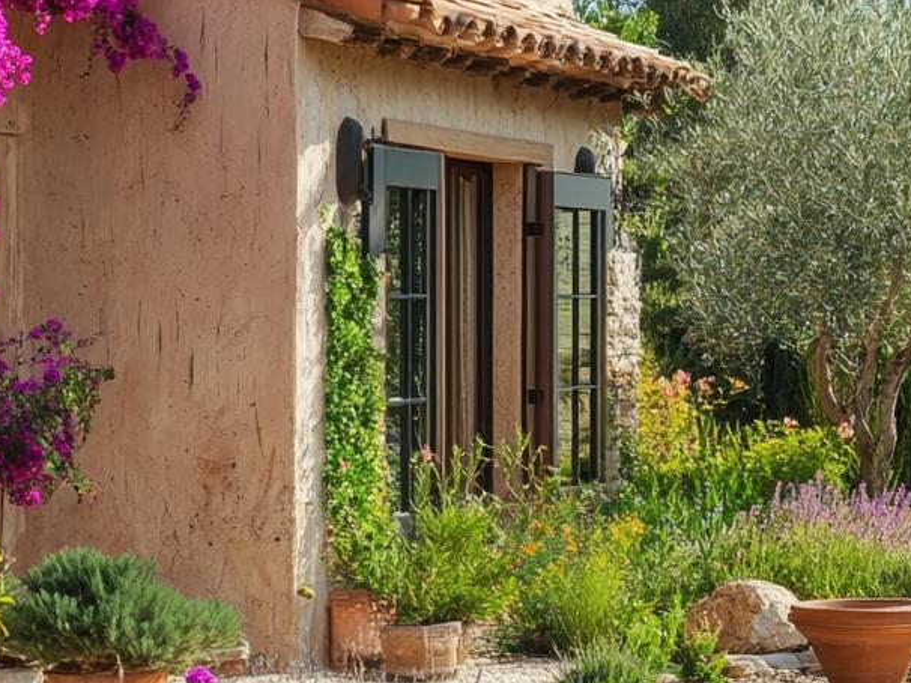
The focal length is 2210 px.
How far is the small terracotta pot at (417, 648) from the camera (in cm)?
998.4
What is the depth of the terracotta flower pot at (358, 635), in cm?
1022.7
